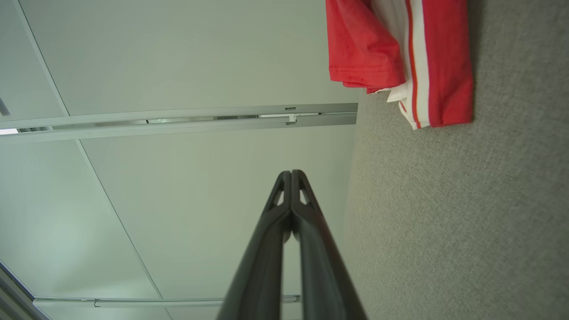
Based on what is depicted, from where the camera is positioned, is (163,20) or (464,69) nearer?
(464,69)

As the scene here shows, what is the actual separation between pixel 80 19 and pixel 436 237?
0.860 m

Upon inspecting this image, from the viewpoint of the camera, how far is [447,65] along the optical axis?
0.144 m

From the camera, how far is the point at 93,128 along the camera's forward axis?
25.79 inches

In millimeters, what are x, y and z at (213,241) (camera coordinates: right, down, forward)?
(-279, 322, 849)

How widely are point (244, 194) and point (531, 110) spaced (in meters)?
0.728

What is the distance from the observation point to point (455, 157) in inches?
6.40

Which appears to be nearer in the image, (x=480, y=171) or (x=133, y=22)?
(x=480, y=171)

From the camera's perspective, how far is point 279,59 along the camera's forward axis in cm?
59.9

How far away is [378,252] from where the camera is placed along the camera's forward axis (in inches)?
11.49

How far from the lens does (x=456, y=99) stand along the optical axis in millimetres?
149

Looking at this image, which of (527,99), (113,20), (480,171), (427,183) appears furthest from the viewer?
(113,20)

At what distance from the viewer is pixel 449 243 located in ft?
0.566

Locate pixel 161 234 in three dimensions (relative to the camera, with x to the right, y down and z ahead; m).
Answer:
(-0.477, 0.295, 0.834)

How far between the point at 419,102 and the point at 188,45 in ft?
1.974

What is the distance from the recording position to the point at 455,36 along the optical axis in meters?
0.137

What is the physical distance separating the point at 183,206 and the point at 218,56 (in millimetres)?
521

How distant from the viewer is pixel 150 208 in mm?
780

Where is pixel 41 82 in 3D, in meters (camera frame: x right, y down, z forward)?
(-0.702, -0.220, 0.590)

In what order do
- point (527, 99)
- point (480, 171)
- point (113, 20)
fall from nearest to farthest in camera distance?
point (527, 99) < point (480, 171) < point (113, 20)

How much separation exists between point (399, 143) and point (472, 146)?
0.087 meters

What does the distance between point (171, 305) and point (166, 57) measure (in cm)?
109.3

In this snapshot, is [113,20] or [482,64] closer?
[482,64]
